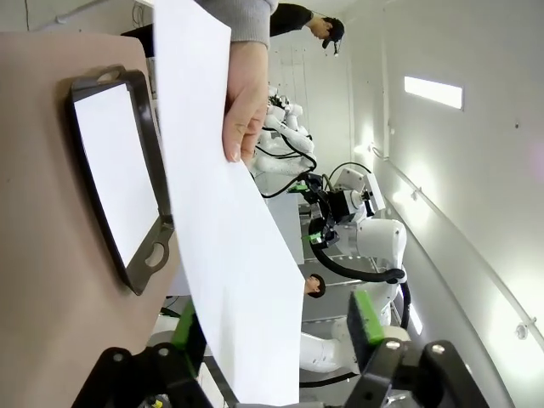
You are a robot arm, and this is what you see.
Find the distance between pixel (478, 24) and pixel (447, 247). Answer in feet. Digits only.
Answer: 6.8
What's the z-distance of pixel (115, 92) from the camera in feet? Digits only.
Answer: 1.7
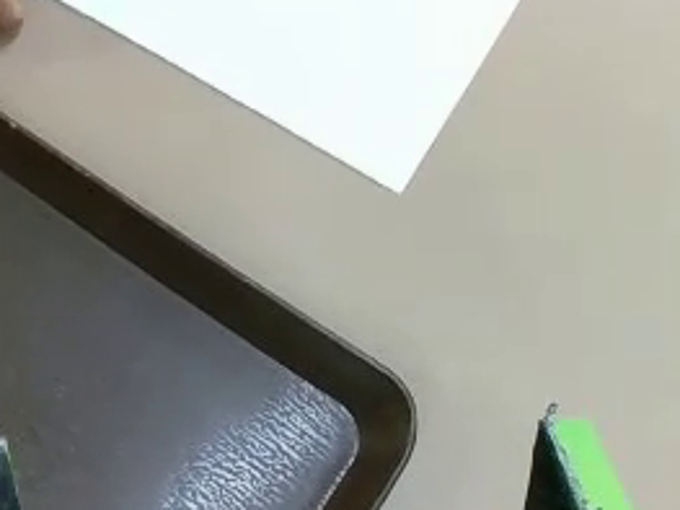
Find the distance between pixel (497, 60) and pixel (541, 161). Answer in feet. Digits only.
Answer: 0.2
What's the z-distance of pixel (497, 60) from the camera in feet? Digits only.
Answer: 1.8
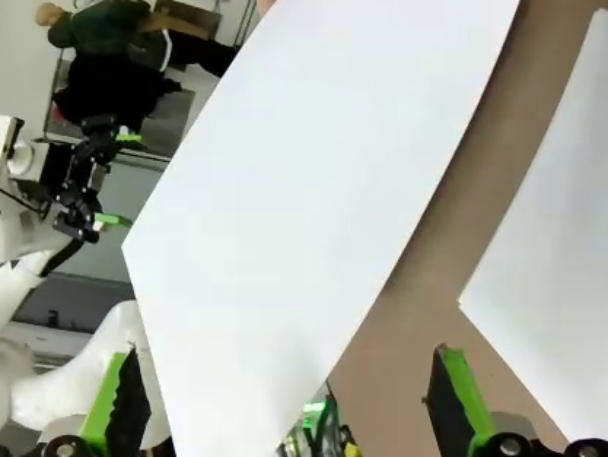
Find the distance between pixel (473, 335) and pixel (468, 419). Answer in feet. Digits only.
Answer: 1.2
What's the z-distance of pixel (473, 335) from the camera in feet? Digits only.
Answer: 1.5
